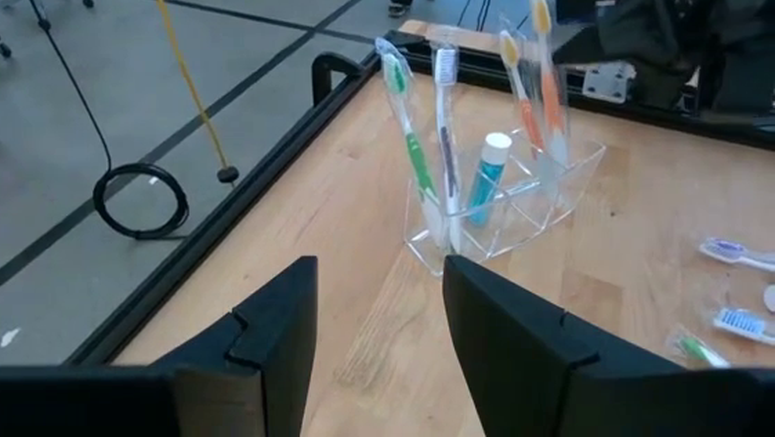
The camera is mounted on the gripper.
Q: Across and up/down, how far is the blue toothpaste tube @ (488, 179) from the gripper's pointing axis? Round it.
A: 12 centimeters to the right, 6 centimeters down
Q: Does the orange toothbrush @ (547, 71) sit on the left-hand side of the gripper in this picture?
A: No
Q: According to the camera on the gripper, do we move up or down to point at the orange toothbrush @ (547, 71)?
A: Up
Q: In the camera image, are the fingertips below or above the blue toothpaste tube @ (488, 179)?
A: Below
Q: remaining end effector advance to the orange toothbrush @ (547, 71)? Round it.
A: 28 centimeters
